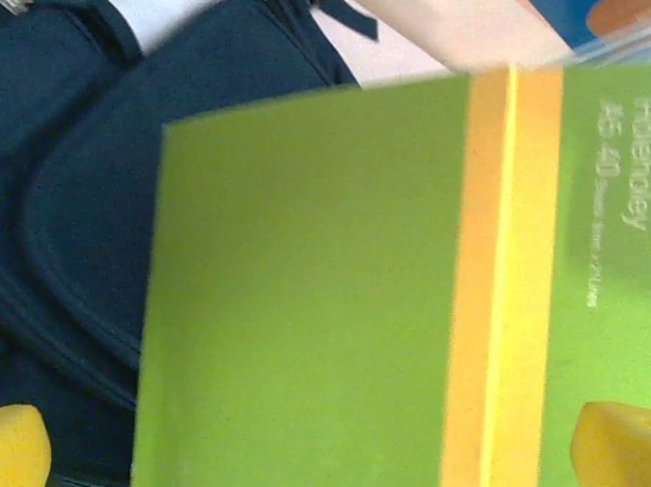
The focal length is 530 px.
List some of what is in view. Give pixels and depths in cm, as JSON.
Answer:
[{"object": "green cover", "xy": [314, 343], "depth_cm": 14.8}, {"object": "bag", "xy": [3, 154], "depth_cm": 20.3}]

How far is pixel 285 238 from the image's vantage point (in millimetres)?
155

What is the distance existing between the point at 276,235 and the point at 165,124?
0.136m

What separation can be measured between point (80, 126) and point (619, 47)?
28.32 inches

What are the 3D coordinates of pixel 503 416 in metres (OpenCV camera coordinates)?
(0.042, 0.041, 0.129)

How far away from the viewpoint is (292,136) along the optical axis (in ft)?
0.517

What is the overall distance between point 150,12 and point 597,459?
28.6 centimetres

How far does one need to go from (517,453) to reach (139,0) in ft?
0.903

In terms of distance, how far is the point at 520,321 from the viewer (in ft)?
0.421

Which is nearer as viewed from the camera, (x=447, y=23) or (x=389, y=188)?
(x=389, y=188)

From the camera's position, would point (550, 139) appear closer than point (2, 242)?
Yes

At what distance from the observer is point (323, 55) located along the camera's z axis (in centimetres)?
40.2

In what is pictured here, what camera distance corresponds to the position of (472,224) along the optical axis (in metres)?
0.131

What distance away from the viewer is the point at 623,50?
707 millimetres

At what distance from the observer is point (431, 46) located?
26.73 inches

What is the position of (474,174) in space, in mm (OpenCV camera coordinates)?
(37, -17, 132)

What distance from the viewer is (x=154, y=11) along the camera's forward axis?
28.3cm

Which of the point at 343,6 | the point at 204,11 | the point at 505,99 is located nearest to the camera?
the point at 505,99
